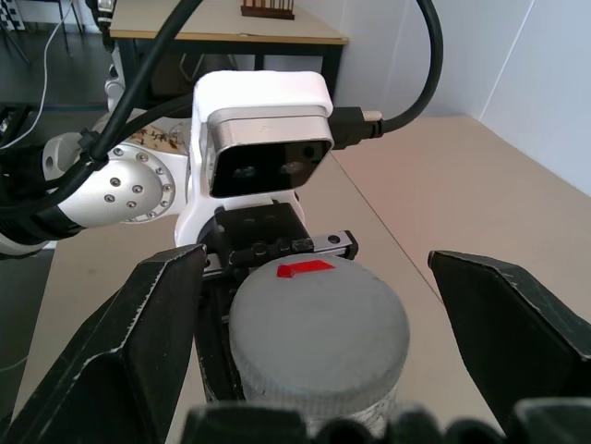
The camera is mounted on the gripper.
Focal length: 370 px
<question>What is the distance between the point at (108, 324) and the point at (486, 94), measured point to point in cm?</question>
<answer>91.5 centimeters</answer>
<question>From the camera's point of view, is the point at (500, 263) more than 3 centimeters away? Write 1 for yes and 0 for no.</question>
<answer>1</answer>
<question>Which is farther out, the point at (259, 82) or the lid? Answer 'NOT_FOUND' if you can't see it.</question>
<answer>The point at (259, 82)</answer>
